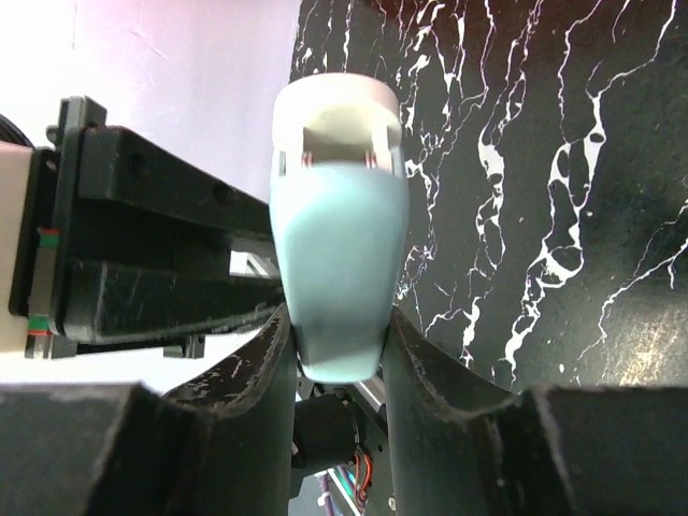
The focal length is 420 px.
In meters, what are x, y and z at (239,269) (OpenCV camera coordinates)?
(-0.162, 0.010, 0.627)

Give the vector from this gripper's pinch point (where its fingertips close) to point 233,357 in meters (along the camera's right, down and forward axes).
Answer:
(-0.025, 0.003, -0.052)

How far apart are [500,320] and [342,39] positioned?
0.989 ft

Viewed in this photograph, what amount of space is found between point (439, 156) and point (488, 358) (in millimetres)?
143

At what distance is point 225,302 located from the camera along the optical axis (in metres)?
0.148

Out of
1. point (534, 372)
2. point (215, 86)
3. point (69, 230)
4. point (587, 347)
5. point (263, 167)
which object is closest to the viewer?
point (69, 230)

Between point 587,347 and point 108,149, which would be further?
point 587,347

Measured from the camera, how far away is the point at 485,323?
10.63 inches

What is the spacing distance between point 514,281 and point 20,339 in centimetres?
23.4

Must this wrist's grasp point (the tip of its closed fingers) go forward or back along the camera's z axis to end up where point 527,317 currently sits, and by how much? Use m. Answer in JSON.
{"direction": "forward", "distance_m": 0.096}

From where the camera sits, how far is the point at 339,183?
0.287 feet

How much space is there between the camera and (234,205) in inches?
6.09

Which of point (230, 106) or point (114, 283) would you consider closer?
point (114, 283)

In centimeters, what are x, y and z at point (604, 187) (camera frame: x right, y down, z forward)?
(12.7, -3.7, 20.7)

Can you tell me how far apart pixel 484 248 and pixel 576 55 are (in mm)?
116

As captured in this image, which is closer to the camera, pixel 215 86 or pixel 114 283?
pixel 114 283

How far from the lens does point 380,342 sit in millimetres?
134

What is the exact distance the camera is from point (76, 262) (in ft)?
0.381

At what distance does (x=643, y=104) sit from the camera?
19.2 cm

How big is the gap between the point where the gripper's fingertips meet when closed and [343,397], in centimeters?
26.3

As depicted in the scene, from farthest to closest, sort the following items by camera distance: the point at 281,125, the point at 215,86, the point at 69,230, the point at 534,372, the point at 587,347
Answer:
the point at 215,86 > the point at 534,372 > the point at 587,347 > the point at 69,230 > the point at 281,125

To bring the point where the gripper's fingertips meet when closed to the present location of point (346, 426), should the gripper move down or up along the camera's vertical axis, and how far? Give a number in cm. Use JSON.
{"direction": "down", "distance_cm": 12.3}

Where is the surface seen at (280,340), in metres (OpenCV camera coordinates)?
(-0.018, 0.020, 0.109)

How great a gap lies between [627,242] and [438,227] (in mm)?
125

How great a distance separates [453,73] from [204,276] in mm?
230

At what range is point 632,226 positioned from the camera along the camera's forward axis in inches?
7.75

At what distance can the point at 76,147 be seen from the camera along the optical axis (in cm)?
11.9
